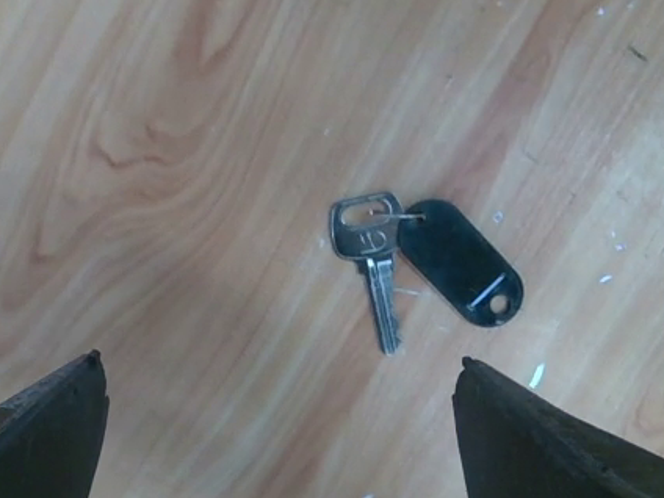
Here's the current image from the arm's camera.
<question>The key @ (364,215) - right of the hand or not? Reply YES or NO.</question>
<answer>YES</answer>
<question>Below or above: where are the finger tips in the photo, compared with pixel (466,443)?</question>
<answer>above</answer>
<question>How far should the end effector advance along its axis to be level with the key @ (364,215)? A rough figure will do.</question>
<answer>0.08 m</answer>
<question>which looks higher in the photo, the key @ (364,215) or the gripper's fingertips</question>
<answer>the key @ (364,215)</answer>
